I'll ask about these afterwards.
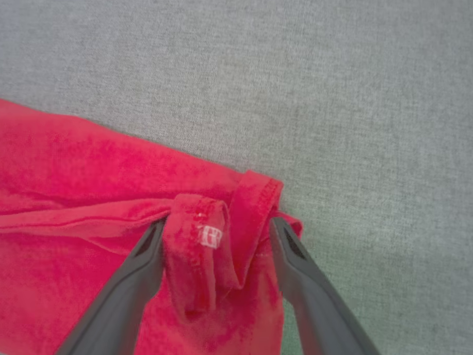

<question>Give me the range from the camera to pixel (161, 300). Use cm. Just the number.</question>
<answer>12.6</answer>
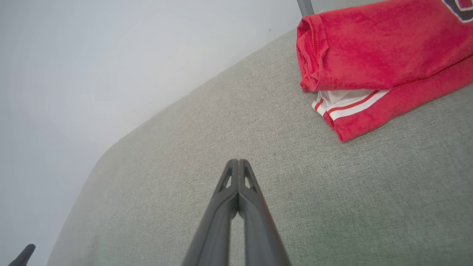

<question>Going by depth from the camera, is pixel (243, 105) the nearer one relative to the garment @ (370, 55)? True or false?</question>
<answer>False.</answer>
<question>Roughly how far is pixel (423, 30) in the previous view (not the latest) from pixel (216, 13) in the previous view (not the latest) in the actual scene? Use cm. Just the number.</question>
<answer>14.2</answer>
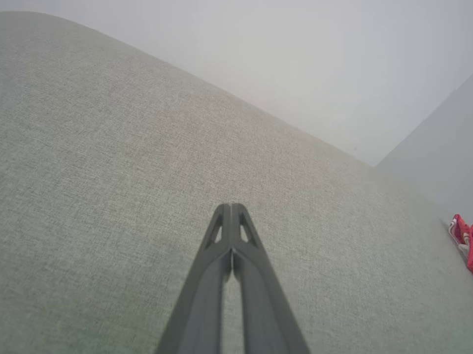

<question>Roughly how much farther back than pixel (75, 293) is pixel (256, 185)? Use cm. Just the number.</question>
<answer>12.5</answer>
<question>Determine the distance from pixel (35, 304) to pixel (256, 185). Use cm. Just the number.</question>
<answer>20.5</answer>
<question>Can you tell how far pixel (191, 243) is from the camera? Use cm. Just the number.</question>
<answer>19.6</answer>
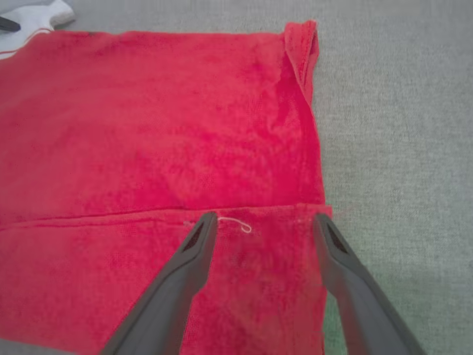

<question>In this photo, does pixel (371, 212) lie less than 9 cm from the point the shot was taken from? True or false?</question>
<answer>False.</answer>
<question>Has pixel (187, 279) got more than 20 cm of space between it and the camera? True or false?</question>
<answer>False.</answer>
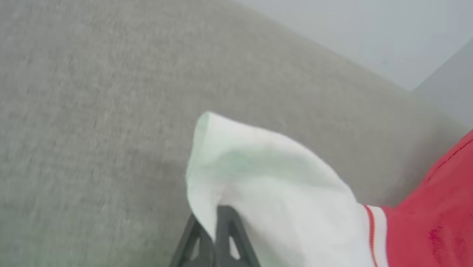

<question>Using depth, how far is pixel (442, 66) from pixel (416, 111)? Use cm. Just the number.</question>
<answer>42.9</answer>
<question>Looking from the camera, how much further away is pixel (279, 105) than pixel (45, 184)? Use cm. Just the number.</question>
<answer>9.3</answer>
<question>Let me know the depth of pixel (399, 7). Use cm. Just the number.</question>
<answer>55.9</answer>
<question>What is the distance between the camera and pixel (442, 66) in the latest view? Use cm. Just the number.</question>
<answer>65.2</answer>
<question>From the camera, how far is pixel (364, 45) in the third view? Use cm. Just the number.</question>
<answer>56.1</answer>
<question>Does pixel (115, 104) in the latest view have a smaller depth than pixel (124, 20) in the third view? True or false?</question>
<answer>True.</answer>
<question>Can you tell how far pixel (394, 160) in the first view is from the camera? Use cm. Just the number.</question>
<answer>15.1</answer>
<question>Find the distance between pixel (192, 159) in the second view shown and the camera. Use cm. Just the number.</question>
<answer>29.4</answer>
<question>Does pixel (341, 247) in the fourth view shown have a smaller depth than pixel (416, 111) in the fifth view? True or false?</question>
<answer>True.</answer>
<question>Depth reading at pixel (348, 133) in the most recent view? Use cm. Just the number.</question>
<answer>21.6</answer>
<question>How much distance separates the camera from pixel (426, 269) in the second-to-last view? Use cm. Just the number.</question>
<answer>12.0</answer>
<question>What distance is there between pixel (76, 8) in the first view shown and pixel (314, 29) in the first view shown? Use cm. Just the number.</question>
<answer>17.7</answer>
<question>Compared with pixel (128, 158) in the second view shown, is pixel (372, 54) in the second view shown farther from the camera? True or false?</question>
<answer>False.</answer>
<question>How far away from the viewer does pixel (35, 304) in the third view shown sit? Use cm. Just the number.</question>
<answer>13.5</answer>
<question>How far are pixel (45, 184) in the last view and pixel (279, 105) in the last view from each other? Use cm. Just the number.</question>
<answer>13.1</answer>
